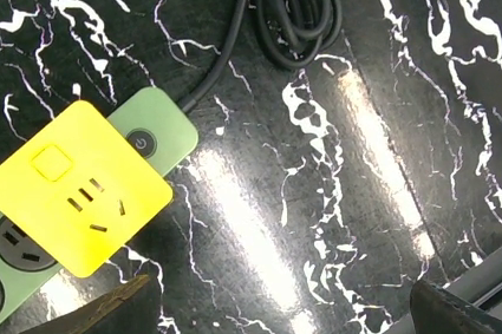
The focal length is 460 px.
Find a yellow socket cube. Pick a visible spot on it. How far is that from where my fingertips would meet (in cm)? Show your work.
Where the fingertips would meet: pixel (286, 290), depth ~ 14.9 cm
Yellow socket cube: pixel (76, 188), depth ~ 20.1 cm
Ahead = object depth - fingertip depth = 20.1 - 14.9 = 5.2 cm
Right of the fingertips ~ -9.3 cm
Down from the fingertips ~ -3.8 cm
Distance = sqrt(ahead**2 + right**2 + down**2) = sqrt(5.2**2 + (-9.3)**2 + (-3.8)**2) = 11.3 cm
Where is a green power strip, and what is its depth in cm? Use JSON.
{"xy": [152, 123], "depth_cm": 26.6}
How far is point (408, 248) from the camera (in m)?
0.367
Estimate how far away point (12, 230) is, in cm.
24.7
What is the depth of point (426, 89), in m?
0.357
